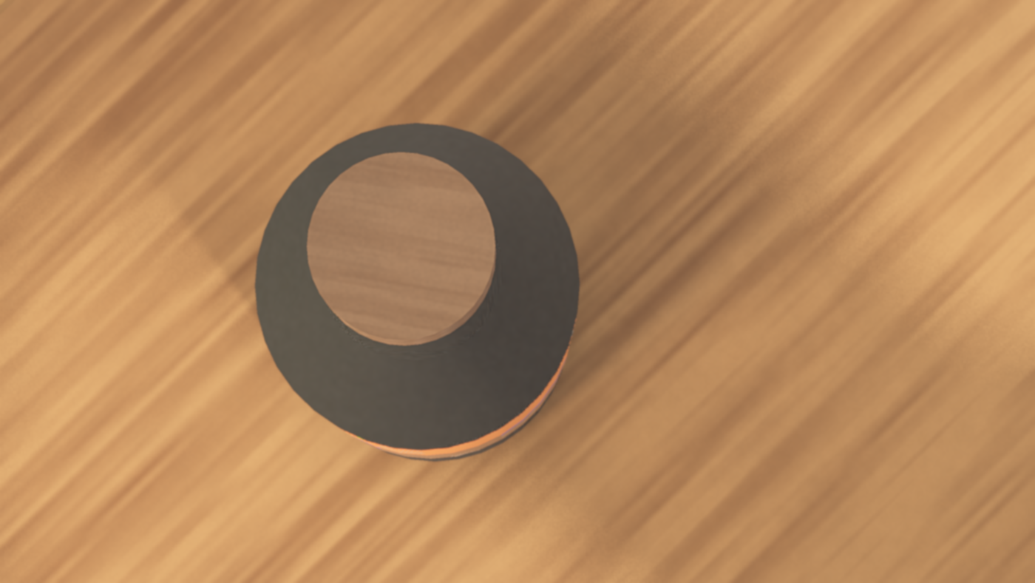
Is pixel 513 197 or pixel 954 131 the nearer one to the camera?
pixel 513 197

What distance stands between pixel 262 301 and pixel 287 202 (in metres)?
0.019

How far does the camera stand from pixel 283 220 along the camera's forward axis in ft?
2.212

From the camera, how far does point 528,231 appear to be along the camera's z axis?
66.1 centimetres

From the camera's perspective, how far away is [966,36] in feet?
2.706

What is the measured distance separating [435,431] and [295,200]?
0.162 ft

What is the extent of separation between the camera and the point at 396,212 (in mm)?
590

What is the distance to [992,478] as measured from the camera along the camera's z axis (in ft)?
2.685

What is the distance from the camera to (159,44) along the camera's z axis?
825 millimetres

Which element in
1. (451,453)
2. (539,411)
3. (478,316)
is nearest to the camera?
(478,316)

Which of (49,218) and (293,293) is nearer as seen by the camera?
(293,293)

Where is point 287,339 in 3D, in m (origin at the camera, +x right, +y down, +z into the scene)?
(-0.042, 0.009, 0.670)

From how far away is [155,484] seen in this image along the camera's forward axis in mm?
819

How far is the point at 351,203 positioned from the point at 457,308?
0.024 meters

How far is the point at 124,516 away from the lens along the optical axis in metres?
0.818

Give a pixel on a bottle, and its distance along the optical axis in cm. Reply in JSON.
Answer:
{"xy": [419, 290], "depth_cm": 59.0}

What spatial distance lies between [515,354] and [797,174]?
0.579 ft

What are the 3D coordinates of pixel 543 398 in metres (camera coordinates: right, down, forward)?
(0.005, 0.022, 0.746)
